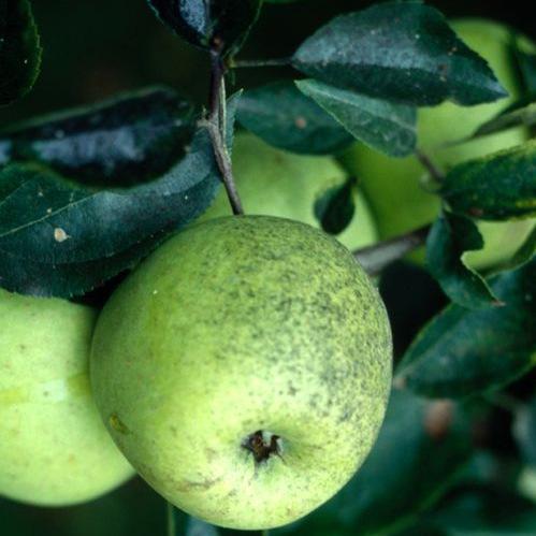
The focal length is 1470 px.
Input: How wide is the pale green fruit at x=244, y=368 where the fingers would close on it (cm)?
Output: About 7.0 cm.
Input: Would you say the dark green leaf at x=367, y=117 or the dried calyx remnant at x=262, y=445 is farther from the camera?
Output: The dark green leaf, by depth.
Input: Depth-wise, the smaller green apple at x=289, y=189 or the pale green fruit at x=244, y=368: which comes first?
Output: The pale green fruit is in front.
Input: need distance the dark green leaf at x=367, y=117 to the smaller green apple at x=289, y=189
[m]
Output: approx 0.037 m
